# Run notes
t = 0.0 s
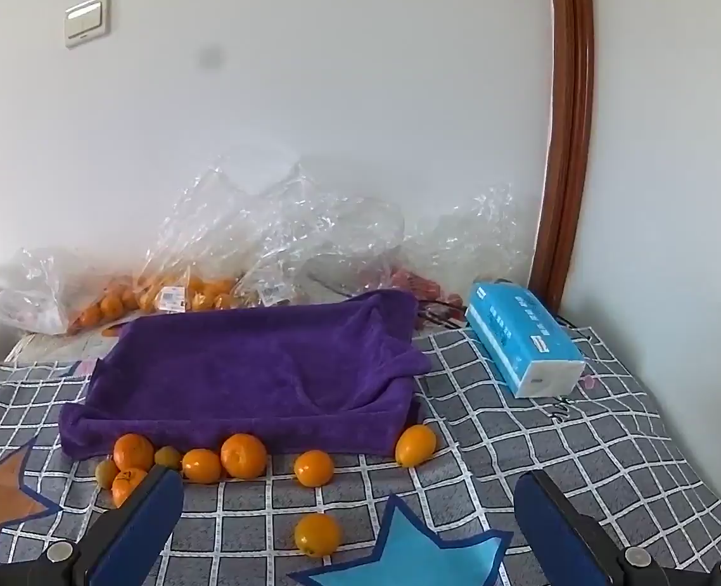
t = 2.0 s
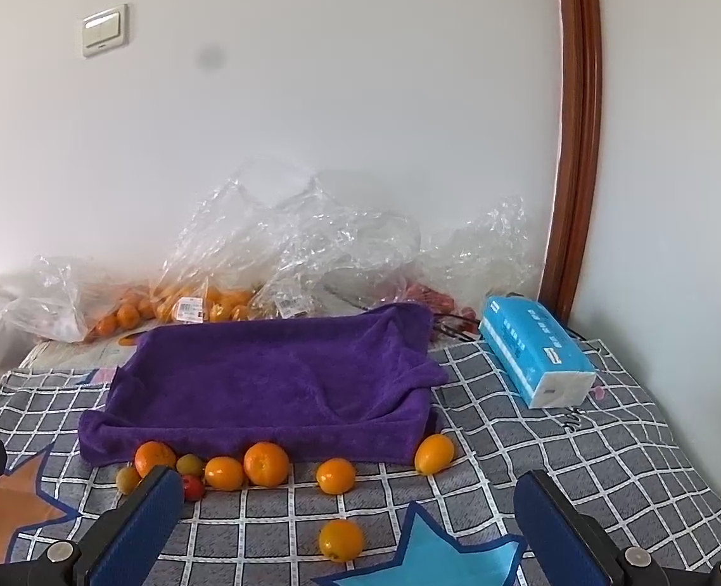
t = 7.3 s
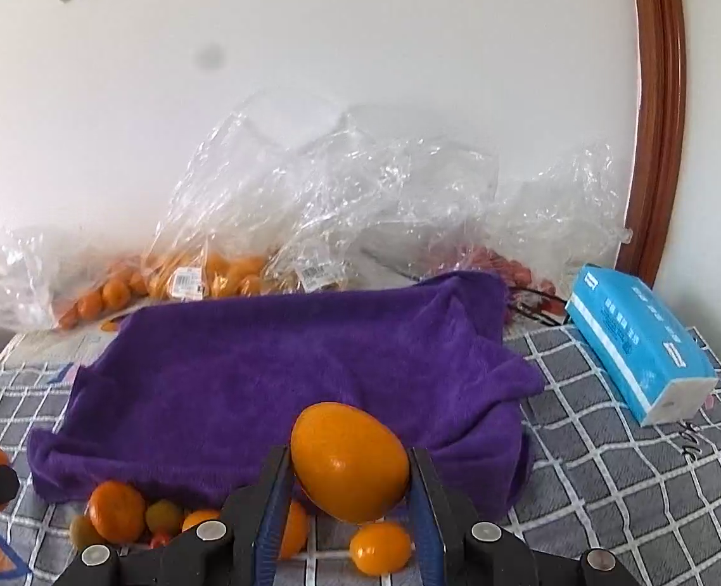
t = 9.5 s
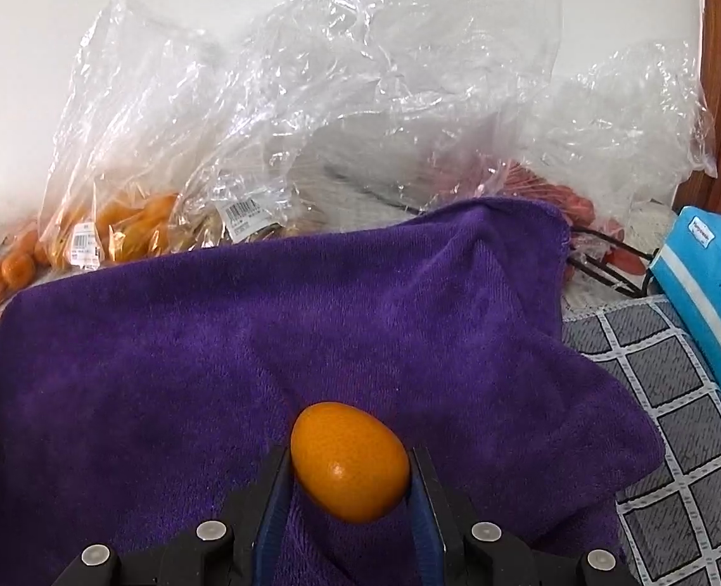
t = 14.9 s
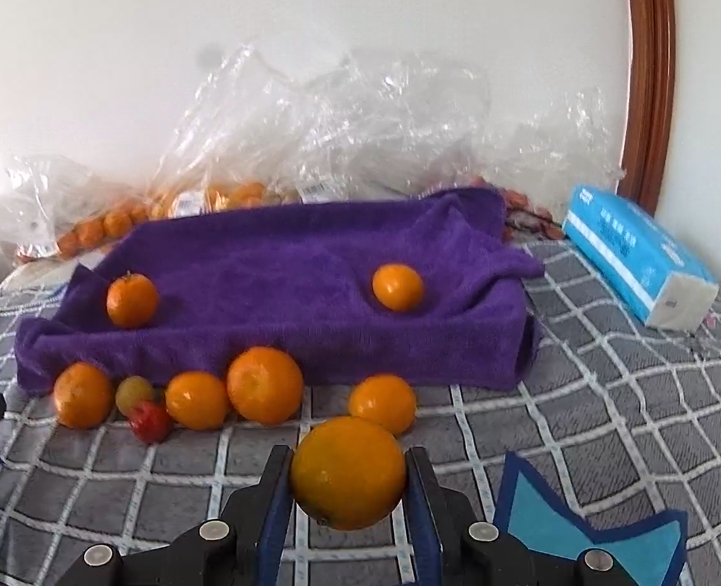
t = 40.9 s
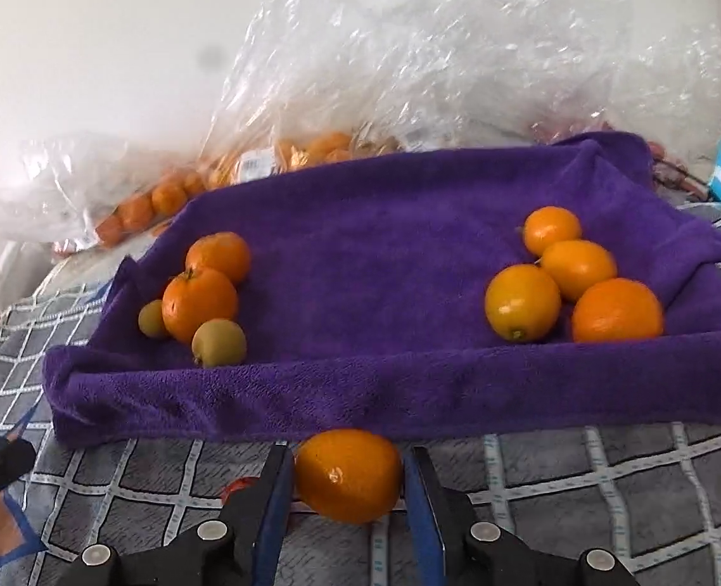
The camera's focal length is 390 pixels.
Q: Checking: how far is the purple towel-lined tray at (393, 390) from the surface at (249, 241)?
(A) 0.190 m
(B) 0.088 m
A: (A)
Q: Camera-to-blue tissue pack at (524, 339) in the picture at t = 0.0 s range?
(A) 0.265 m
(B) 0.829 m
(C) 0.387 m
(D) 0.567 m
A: (C)
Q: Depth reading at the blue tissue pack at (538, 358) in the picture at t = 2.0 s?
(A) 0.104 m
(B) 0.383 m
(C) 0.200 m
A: (B)
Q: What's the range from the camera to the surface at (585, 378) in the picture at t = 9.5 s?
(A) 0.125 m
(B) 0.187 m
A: (A)
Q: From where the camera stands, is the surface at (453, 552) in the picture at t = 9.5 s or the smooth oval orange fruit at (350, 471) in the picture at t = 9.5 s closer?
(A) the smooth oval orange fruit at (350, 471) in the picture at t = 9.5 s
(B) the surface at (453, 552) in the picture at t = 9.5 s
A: (B)
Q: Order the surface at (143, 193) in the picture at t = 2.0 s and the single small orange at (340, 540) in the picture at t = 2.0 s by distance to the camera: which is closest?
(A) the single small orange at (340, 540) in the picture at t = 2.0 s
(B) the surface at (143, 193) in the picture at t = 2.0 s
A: (A)
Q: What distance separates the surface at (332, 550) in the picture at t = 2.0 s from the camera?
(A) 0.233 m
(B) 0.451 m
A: (A)
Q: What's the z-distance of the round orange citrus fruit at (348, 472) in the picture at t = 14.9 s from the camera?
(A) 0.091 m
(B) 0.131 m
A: (A)
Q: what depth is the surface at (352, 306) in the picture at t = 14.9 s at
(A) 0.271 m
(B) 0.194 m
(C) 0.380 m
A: (A)
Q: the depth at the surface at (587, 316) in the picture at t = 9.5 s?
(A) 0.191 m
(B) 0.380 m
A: (A)
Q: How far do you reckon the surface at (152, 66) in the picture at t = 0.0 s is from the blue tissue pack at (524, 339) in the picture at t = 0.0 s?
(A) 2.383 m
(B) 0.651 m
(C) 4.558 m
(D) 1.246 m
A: (B)
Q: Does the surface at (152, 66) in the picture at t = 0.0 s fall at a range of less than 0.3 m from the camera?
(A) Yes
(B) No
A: (B)
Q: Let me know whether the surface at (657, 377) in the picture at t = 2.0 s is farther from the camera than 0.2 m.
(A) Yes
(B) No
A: (A)
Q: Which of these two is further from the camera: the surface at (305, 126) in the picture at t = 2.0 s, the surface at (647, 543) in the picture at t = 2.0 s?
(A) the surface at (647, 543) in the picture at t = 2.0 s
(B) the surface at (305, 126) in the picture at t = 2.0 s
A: (B)
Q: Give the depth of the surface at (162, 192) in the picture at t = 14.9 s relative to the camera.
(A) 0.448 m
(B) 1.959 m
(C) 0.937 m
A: (A)
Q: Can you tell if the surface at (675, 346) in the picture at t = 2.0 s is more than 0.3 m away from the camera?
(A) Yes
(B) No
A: (A)
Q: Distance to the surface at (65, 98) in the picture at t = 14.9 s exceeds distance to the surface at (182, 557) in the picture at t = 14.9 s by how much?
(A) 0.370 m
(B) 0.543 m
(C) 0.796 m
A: (A)
